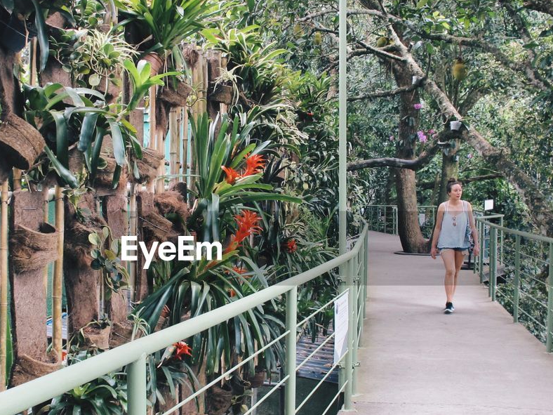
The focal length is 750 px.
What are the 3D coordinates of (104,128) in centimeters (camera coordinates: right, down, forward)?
(-74, -34, 323)

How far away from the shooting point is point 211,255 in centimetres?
437

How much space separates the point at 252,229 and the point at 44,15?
2.17 meters

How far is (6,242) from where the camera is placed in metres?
2.87

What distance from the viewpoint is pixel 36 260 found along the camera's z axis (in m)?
2.99

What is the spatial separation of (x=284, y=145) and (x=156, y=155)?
2326 millimetres

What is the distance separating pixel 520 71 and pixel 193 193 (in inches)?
232

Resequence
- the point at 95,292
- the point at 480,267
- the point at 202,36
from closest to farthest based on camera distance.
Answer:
the point at 95,292 < the point at 202,36 < the point at 480,267

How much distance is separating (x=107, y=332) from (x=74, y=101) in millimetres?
1119

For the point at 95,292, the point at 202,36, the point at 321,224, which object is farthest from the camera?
the point at 321,224

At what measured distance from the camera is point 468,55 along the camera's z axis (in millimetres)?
12258

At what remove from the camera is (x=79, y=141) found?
309cm

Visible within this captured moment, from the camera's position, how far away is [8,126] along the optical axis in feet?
9.20

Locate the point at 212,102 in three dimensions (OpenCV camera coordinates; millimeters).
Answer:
(-463, -749, 5417)

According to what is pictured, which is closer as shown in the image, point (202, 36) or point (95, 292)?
point (95, 292)

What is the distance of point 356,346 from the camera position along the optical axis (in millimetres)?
6104

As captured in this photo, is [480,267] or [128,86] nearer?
[128,86]

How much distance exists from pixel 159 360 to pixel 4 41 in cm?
177

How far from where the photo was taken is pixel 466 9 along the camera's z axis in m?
9.00

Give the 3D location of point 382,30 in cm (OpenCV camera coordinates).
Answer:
(153, -257, 1120)

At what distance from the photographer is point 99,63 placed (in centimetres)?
344

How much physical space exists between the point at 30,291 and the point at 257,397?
6.00 metres

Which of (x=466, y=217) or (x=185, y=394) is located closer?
(x=185, y=394)
